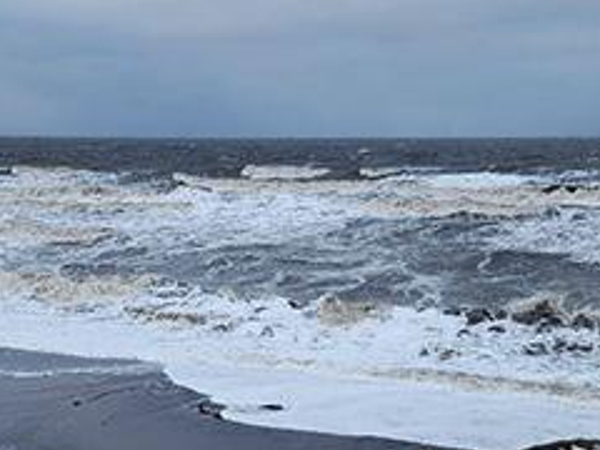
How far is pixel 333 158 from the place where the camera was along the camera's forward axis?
234 ft

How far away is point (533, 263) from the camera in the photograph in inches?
806

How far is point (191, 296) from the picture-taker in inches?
669

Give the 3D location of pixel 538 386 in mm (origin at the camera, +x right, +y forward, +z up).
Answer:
(2359, 11640, -1610)

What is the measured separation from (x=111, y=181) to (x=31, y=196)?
8.96 m

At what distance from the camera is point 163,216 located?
3018cm

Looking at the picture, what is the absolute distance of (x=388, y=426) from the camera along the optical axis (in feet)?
33.1

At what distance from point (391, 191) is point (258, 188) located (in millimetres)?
4648

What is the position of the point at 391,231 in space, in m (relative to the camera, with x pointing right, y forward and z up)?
(1.96, 25.54, -0.15)

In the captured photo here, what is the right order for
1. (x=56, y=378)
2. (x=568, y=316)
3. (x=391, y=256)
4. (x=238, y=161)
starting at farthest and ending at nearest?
(x=238, y=161) → (x=391, y=256) → (x=568, y=316) → (x=56, y=378)

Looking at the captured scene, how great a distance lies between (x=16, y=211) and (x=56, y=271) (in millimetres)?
12319

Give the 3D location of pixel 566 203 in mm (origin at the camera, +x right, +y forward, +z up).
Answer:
(6955, 31214, 524)

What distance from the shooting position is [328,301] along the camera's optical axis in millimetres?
15443

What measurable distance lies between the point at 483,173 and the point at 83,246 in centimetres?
2762

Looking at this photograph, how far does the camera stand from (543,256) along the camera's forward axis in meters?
21.4

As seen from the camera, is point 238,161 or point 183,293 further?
point 238,161

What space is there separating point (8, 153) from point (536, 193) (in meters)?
48.7

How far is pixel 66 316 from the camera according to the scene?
15.8 metres

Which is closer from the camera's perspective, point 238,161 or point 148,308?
point 148,308

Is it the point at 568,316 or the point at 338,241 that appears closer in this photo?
the point at 568,316

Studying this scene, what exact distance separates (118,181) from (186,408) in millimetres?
34984

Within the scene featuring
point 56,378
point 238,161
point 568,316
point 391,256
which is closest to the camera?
point 56,378

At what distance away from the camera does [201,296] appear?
17.0 meters
